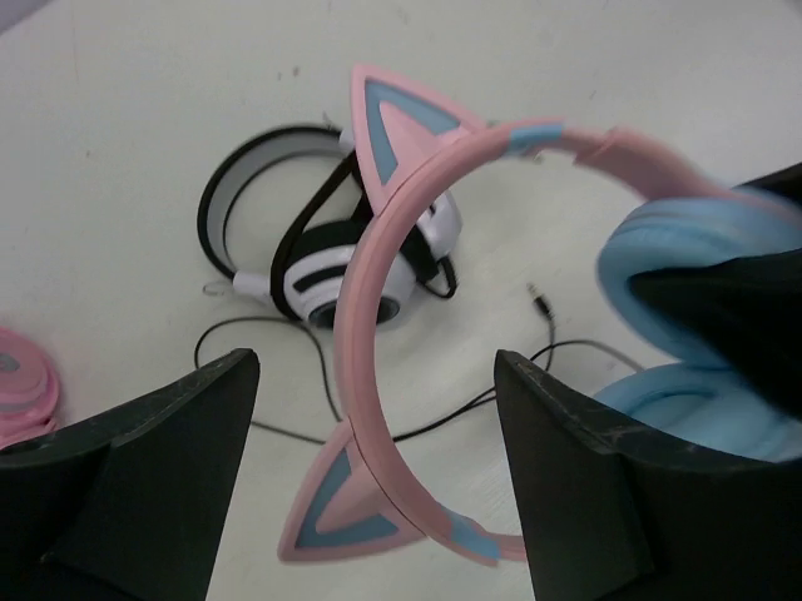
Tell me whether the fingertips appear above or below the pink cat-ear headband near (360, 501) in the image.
The fingertips appear above the pink cat-ear headband near (360, 501) in the image.
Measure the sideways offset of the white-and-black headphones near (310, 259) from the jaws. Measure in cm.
From here, 4.9 centimetres left.
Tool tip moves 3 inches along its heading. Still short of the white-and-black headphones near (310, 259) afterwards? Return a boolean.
true
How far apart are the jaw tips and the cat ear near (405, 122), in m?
About 0.085 metres from the cat ear near (405, 122).
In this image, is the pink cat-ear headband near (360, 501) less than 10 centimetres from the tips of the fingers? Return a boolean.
true
